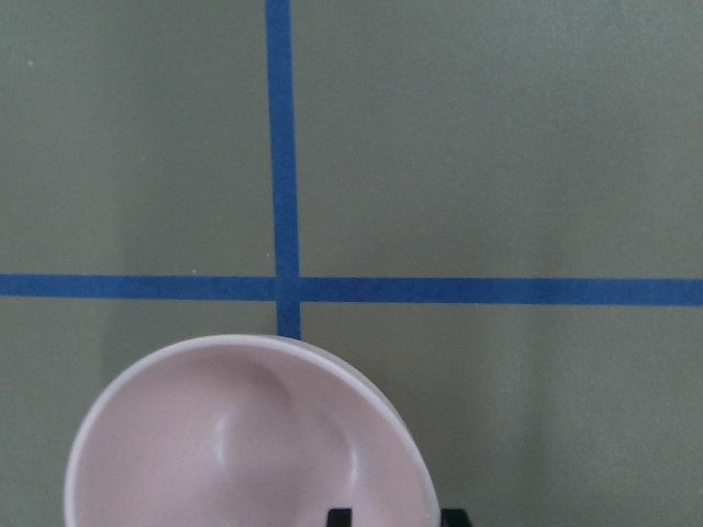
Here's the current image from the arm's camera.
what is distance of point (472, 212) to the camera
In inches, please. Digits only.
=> 7.6
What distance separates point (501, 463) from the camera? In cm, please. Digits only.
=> 19.7
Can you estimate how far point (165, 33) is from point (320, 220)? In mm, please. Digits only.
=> 99
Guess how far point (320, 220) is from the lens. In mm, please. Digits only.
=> 201
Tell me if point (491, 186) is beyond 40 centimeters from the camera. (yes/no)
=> No.
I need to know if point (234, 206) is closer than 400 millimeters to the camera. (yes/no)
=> Yes.
